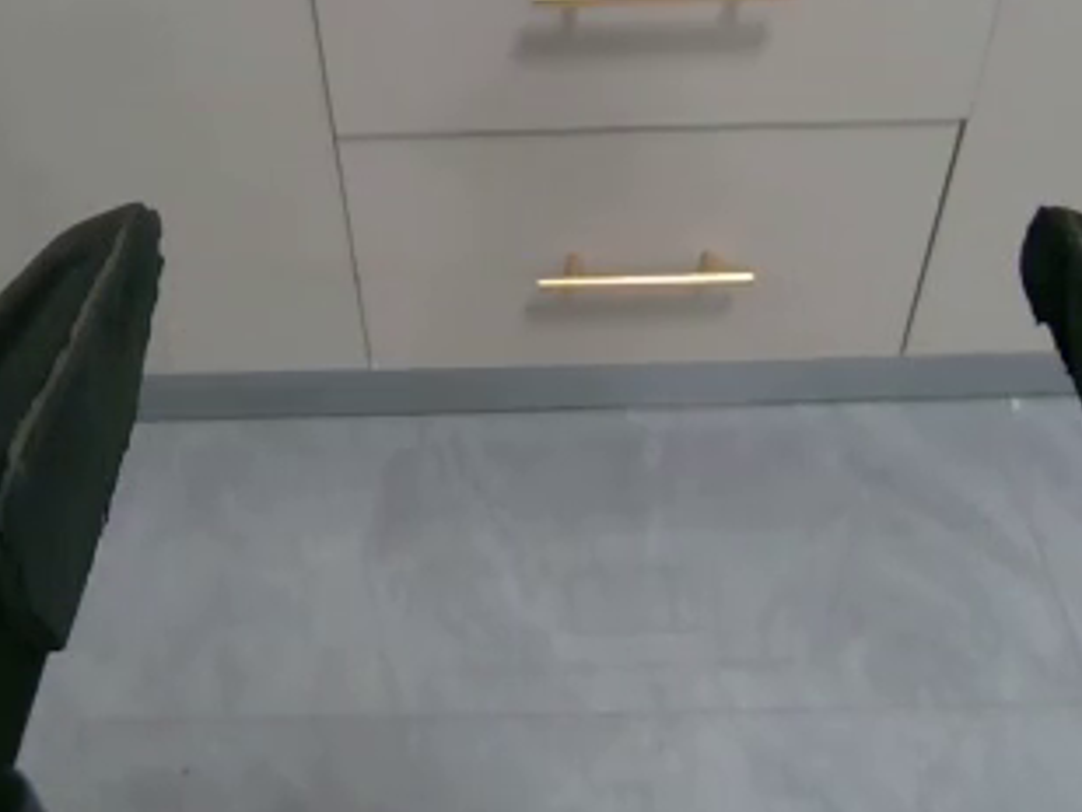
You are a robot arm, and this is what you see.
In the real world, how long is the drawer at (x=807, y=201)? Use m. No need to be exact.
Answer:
0.39 meters
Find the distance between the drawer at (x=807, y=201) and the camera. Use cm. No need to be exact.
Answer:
77 centimeters
